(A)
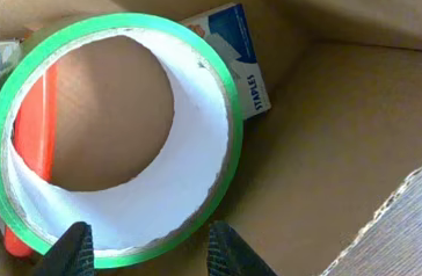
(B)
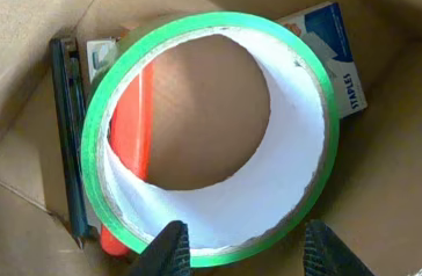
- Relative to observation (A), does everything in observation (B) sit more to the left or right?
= right
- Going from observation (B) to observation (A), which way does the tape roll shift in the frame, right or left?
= left
